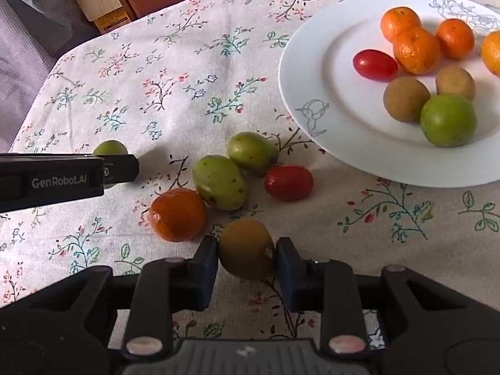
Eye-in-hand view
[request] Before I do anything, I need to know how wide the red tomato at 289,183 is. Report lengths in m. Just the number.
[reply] 0.027
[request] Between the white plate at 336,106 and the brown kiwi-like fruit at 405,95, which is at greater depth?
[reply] white plate
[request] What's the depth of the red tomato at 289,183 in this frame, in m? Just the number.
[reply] 0.184
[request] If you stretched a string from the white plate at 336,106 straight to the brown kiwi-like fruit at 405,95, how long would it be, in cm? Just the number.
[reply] 4.7
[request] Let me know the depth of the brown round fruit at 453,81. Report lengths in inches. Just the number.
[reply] 6.7
